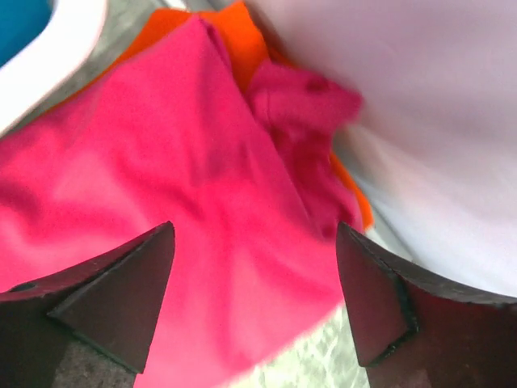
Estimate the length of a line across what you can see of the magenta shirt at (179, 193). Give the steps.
Physical span ≈ 20.5 cm
Edges: (102, 78), (282, 348)
Span in the image = √((282 - 102)² + (348 - 78)²) = 324 px
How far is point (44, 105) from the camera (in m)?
0.19
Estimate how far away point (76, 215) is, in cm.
17.7
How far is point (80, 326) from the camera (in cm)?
7.5
